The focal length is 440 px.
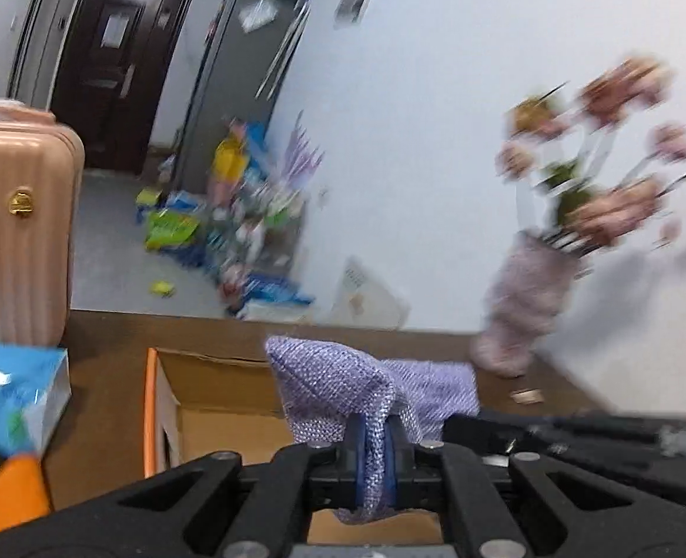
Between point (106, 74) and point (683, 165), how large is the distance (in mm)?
4513

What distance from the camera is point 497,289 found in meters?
0.696

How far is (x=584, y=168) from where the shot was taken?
0.814 metres

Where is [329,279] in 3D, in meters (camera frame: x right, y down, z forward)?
(-0.055, 0.001, 1.795)

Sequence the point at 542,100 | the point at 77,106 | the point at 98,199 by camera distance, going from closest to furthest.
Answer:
1. the point at 542,100
2. the point at 98,199
3. the point at 77,106

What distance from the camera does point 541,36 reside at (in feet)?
3.087

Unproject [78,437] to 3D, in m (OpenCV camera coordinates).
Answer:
(-0.238, 0.133, 0.321)

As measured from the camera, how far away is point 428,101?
1349 mm

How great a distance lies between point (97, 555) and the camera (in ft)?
0.162

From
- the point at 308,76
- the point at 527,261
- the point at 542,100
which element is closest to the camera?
the point at 542,100

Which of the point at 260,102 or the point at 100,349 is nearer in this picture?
the point at 100,349

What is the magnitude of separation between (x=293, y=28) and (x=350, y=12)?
2.495ft

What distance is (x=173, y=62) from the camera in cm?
374.7

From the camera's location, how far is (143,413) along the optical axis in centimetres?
38.2

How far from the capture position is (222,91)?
8.582 feet

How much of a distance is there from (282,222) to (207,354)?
150.7cm

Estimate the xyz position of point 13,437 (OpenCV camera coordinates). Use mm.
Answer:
(-267, 116, 260)

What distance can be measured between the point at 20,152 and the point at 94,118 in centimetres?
427.9

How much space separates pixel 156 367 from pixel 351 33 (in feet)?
6.699

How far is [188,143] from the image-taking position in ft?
8.821

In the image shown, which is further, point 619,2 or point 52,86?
point 52,86

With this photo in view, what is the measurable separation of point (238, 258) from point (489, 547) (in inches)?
86.22

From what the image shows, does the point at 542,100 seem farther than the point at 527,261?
No
